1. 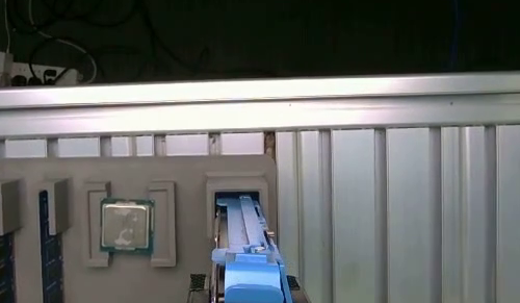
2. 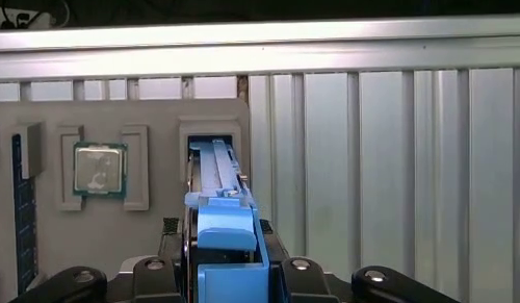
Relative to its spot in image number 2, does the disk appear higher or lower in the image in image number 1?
Lower
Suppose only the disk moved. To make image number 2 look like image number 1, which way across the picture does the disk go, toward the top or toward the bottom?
Toward the bottom
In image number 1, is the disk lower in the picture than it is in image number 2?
Yes
